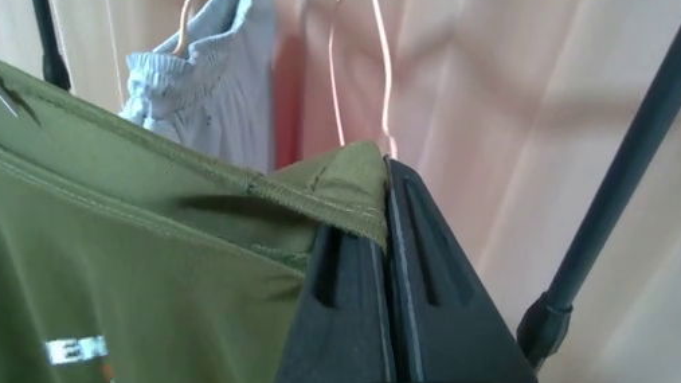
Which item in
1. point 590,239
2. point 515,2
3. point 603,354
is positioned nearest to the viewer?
point 590,239

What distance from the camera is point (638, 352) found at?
59.4cm

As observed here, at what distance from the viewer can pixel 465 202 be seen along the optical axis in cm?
58.3

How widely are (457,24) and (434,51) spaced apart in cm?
3.8

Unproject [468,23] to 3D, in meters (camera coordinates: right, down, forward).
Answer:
(0.139, -0.183, 0.474)

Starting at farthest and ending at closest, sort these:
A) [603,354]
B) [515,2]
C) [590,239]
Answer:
[603,354] → [515,2] → [590,239]

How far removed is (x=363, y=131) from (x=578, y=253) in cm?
34.4

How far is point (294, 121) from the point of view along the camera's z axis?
0.652 metres

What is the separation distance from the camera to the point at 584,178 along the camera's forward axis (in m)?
0.490

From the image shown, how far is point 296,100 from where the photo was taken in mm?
630

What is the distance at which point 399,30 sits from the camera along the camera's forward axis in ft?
1.636

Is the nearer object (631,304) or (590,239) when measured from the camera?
(590,239)

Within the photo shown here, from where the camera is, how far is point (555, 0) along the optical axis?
1.390ft

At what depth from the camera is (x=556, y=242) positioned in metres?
0.547

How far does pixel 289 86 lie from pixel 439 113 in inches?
8.57

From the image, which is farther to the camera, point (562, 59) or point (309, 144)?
point (309, 144)

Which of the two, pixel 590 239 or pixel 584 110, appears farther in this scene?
pixel 584 110

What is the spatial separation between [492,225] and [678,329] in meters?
0.269

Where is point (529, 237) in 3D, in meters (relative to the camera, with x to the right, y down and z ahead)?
(0.245, 0.059, 0.562)

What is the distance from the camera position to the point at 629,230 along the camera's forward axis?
50.8cm

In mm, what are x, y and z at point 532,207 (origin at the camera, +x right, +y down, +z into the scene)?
(238, 20, 539)

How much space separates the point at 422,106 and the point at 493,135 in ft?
0.303

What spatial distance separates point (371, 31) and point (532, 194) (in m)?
0.275
